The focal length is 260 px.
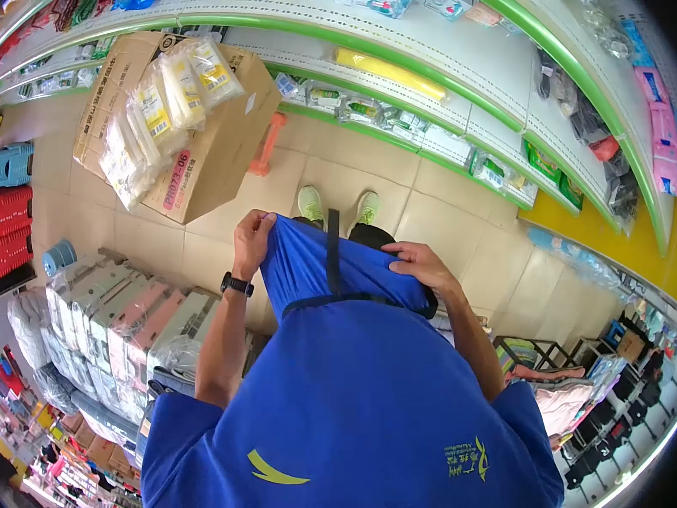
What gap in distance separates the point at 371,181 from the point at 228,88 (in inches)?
42.55

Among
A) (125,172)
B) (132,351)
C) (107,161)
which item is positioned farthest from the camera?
(132,351)

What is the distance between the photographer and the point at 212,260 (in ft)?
4.638

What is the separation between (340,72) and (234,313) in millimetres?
771

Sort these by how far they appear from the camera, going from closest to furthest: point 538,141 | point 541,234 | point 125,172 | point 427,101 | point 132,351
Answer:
point 125,172
point 538,141
point 427,101
point 132,351
point 541,234

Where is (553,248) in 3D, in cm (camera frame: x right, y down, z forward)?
(156.9, -3.3, 141.3)

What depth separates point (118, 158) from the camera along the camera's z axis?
38.9 centimetres

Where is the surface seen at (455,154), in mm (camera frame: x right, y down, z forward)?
(638, -530, 1229)

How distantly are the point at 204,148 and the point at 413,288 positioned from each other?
1.720ft

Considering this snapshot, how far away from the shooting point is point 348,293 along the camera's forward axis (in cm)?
42.8

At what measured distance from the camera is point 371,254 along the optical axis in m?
0.522

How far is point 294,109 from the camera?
1.097m

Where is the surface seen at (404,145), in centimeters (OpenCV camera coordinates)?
(34.3, -55.3, 122.3)

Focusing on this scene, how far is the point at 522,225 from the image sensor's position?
67.06 inches

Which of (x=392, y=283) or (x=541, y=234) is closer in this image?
(x=392, y=283)

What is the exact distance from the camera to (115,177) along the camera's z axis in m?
0.435

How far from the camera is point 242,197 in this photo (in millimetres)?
1394

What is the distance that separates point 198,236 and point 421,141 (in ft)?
4.493

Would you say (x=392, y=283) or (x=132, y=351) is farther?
(x=132, y=351)

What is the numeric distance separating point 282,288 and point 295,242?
9.1 centimetres

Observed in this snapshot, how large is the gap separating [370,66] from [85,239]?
222.4cm

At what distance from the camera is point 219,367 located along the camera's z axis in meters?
0.374
